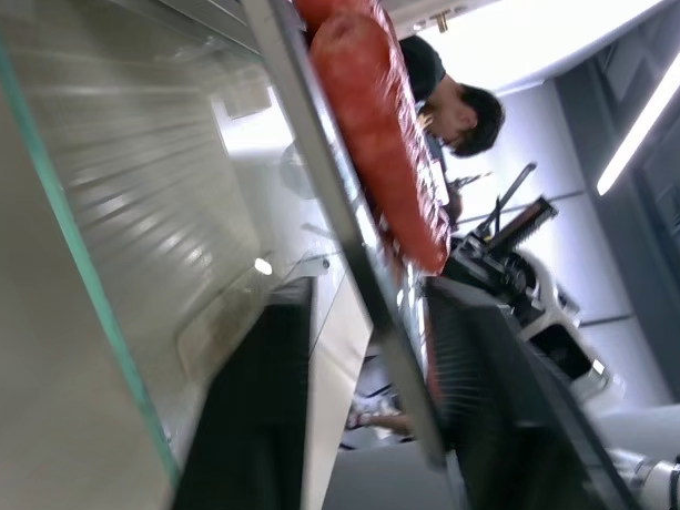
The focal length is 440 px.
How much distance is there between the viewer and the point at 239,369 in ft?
0.225

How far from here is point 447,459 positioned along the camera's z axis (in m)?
0.077

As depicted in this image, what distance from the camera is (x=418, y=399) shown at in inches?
3.17

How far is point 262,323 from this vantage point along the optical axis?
0.075 metres

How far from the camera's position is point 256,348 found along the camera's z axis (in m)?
0.071

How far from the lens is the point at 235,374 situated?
0.068 meters
